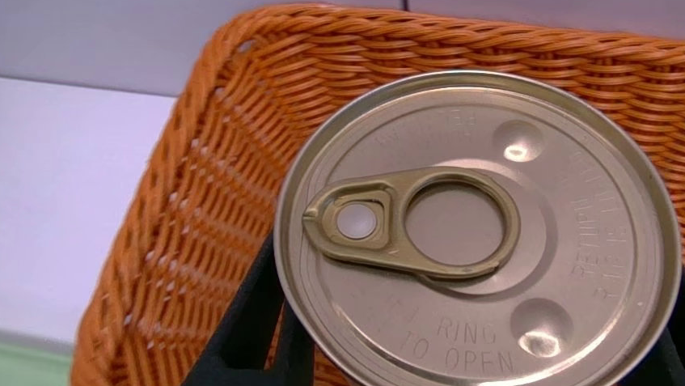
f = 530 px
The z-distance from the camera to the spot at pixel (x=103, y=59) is 34.1 centimetres.
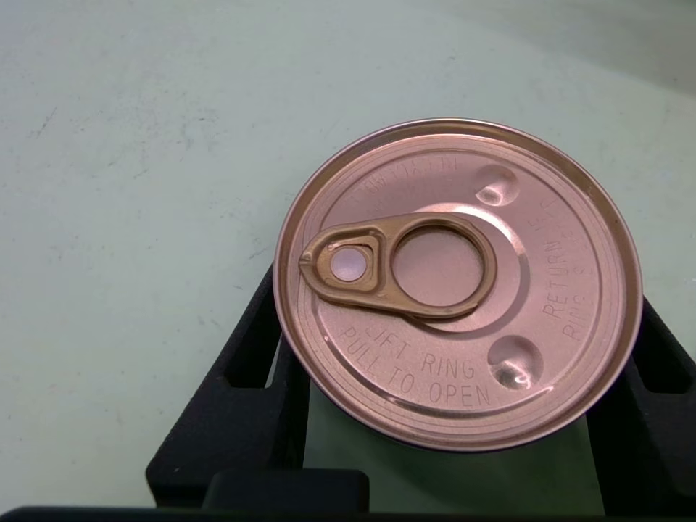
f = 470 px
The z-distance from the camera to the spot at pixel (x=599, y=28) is 14.6 centimetres.
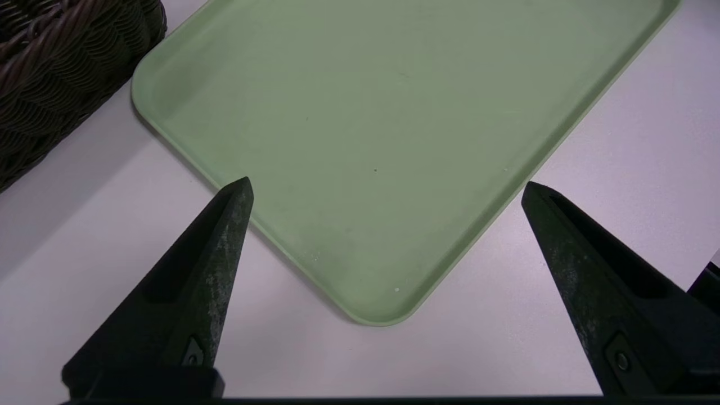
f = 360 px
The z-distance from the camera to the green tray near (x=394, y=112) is 27.7 centimetres.
